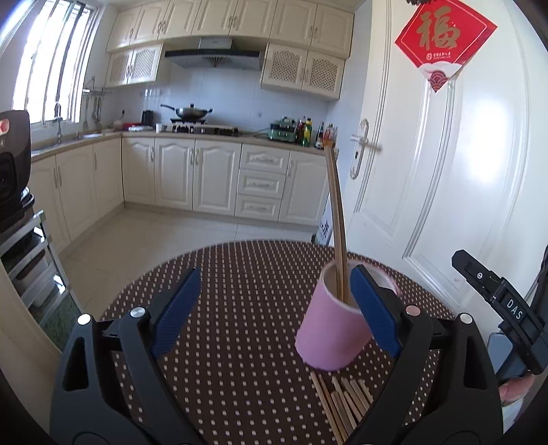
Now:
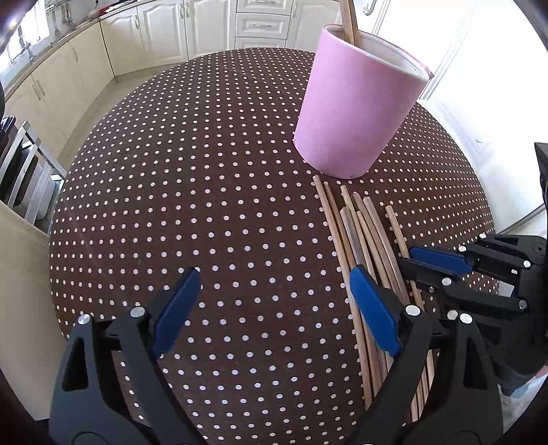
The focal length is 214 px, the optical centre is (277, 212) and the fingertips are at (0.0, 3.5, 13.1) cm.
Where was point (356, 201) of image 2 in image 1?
[344, 384]
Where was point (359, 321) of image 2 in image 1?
out of view
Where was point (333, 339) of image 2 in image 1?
out of view
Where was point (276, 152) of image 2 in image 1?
[282, 356]
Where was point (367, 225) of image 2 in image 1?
[352, 399]
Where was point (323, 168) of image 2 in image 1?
[317, 366]
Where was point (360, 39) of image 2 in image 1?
[347, 286]
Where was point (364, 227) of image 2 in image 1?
[350, 402]
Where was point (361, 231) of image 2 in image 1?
[347, 407]
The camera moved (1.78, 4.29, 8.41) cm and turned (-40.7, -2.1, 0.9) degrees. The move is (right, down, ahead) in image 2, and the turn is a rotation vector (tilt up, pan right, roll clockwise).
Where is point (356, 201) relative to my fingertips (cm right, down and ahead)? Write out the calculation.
Same point in image 1: (344, 384)
Lens distortion: too large to triangulate
Estimated depth ≈ 16.1 cm
Right of the camera ≈ 6.3 cm
Down from the camera ≈ -0.9 cm
From the fingertips = (right, down, depth) - fingertips = (6.3, -0.9, 16.1) - (0.0, 3.5, 13.1) = (6.3, -4.4, 3.0) cm
Would the fingertips close on that exact spot? no
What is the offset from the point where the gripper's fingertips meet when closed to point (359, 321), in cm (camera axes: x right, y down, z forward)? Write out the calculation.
Same point in image 1: out of view, so can't triangulate
Estimated depth ≈ 12.0 cm
Right of the camera ≈ 5.5 cm
Down from the camera ≈ 7.2 cm
From the fingertips = (right, down, depth) - fingertips = (5.5, 7.2, 12.0) - (0.0, 3.5, 13.1) = (5.5, 3.7, -1.1) cm
Would the fingertips close on that exact spot? no
